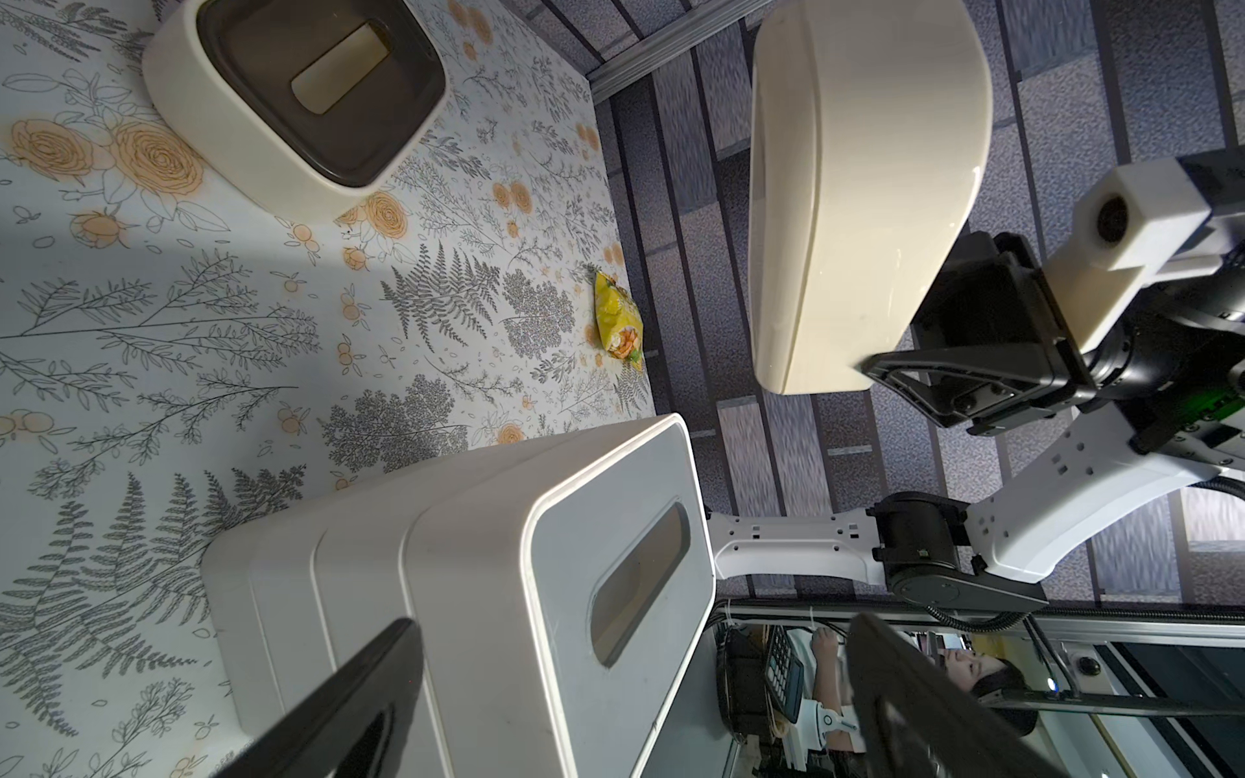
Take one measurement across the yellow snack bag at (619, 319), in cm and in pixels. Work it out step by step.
Actual span: about 12.0 cm
Opposite edges: (614, 279), (624, 359)
Span in pixels = sqrt((624 - 614)^2 + (359 - 279)^2) = 81 px
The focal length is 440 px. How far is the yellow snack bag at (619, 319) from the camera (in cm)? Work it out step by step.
Depth = focal length * actual span / span in pixels = 440 * 12.0 / 81 = 65.2 cm
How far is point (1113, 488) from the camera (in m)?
0.324
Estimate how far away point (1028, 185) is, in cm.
61.9
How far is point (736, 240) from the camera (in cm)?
80.1
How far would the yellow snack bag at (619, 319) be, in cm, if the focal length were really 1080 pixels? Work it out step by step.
Depth = focal length * actual span / span in pixels = 1080 * 12.0 / 81 = 160.0 cm
